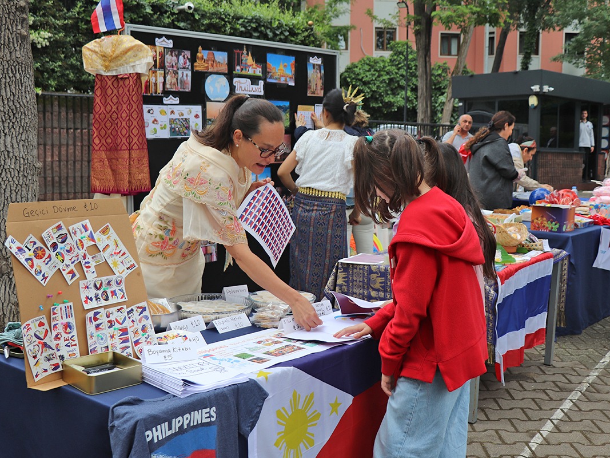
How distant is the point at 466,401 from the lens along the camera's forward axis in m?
2.01

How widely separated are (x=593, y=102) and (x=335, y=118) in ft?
51.2

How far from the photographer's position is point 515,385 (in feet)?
12.9

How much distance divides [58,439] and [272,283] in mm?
804

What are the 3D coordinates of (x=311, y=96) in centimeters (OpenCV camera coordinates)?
(6, -125, 570)

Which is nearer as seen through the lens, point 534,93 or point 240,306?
point 240,306

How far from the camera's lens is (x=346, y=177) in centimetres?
429

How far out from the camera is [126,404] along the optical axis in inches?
56.0

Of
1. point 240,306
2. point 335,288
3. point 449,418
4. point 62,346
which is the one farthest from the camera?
point 335,288

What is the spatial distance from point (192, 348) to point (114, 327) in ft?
0.76

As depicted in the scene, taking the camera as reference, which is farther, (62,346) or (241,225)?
(241,225)

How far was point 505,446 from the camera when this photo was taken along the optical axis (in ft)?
10.0

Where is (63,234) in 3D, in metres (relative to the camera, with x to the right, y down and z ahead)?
(-0.66, 0.01, 1.65)

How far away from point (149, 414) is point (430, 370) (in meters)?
0.83

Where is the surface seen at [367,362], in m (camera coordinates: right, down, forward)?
(0.22, 0.47, 2.11)

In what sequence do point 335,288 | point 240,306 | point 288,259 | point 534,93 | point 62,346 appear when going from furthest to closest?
point 534,93 > point 288,259 > point 335,288 > point 240,306 > point 62,346

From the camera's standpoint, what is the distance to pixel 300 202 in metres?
4.43

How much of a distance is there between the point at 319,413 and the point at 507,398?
2.20 m

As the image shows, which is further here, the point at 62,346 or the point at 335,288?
the point at 335,288

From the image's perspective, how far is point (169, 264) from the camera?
2.44m

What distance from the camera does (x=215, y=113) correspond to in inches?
196

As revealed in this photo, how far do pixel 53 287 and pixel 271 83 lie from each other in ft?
13.3

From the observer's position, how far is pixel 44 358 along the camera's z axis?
1.57 metres
